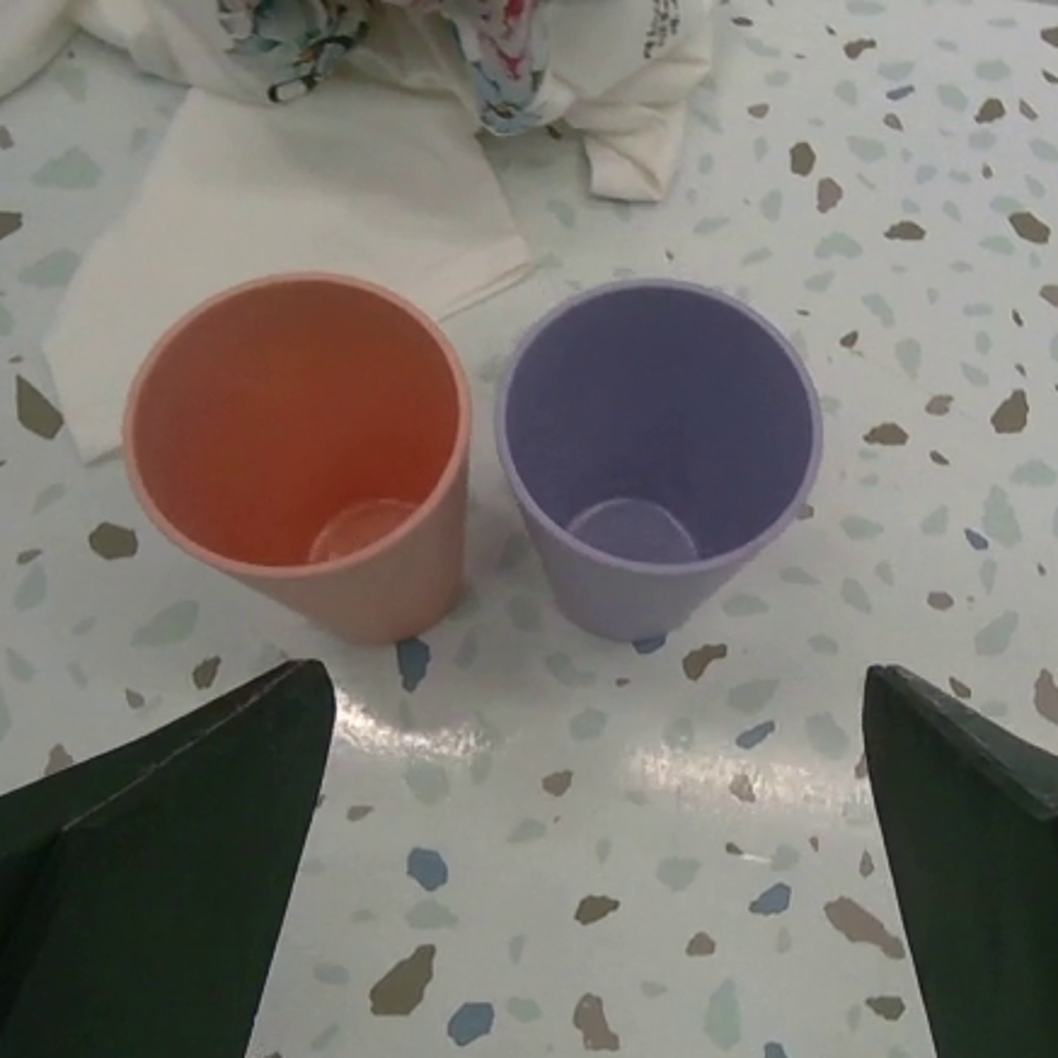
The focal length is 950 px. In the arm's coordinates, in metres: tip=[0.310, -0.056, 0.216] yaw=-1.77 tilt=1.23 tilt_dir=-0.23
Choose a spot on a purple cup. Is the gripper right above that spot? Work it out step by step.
Purple cup: pixel (657, 403)
Going straight down, the gripper lands at: (577, 812)
Error right in the picture: about 0.022 m
Error up in the picture: about 0.121 m
Picture right, in the arm's axes = (cos(yaw), sin(yaw)) = (cos(-1.77), sin(-1.77)) = (-0.198, -0.980)
Picture up, in the arm's axes = (-sin(yaw), cos(yaw)) = (0.980, -0.198)
Move = error right * picture right + error up * picture up = 0.022 * (-0.198, -0.980) + 0.121 * (0.980, -0.198) = (0.114, -0.046) m
Goal = tip + move = (0.310, -0.056) + (0.114, -0.046) = (0.424, -0.102) m
Distance to move = sqrt(0.114^2 + (-0.046)^2) = 0.123 m
Lined up (within 0.02 m)? 0.123 >= 0.02, so no
